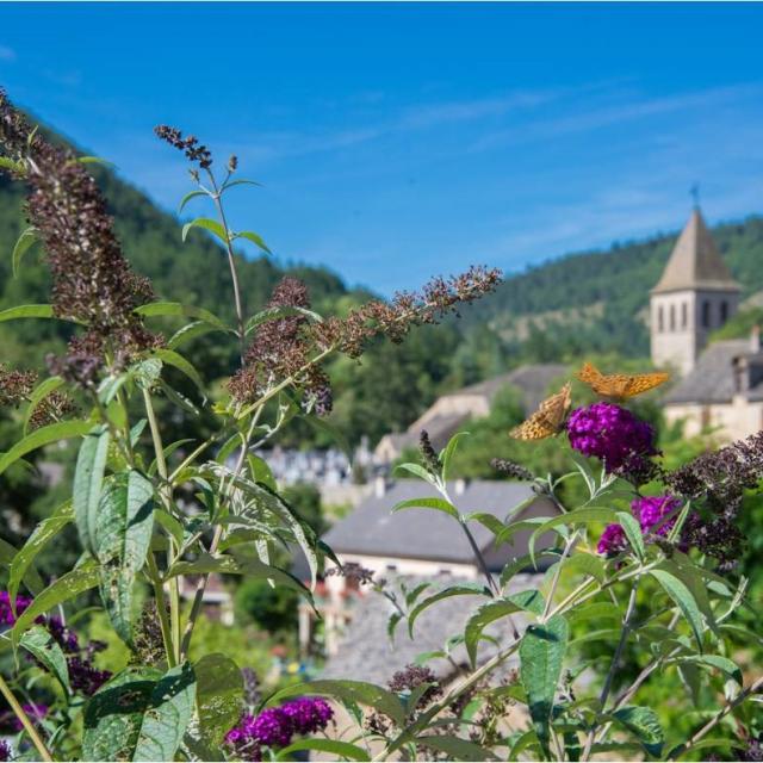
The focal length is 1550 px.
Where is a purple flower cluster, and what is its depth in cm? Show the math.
Pixel: (278, 726)
Edges: (229, 744), (329, 707)
Size in pixels = sqrt((329 - 229)^2 + (744 - 707)^2) = 107 px
True size ≈ 10.6 cm
Depth = focal length * true size / size in pixels = 1550 * 10.6 / 107 = 153.6 cm
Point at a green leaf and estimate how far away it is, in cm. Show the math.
Pixel: (123, 544)
Edges: (119, 636), (131, 470)
Size in pixels = sqrt((131 - 119)^2 + (636 - 470)^2) = 166 px
True size ≈ 15.5 cm
Depth = focal length * true size / size in pixels = 1550 * 15.5 / 166 = 144.7 cm
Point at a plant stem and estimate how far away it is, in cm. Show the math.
Pixel: (169, 547)
Edges: (146, 388), (179, 659)
Size in pixels = sqrt((179 - 146)^2 + (659 - 388)^2) = 273 px
True size ≈ 26.2 cm
Depth = focal length * true size / size in pixels = 1550 * 26.2 / 273 = 148.8 cm
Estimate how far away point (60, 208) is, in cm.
144.3
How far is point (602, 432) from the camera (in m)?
1.519
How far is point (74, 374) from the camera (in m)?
1.433
